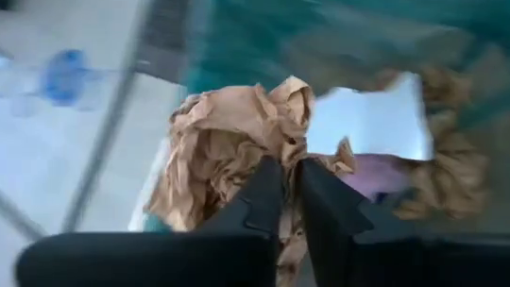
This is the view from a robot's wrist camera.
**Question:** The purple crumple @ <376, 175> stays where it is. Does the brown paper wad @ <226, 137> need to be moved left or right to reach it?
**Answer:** Right

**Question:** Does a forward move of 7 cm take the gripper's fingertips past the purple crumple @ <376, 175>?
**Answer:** No

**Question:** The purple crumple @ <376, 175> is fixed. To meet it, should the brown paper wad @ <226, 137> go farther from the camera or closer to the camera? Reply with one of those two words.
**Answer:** Farther

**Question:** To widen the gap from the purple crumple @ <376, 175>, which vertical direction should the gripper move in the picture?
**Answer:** Up

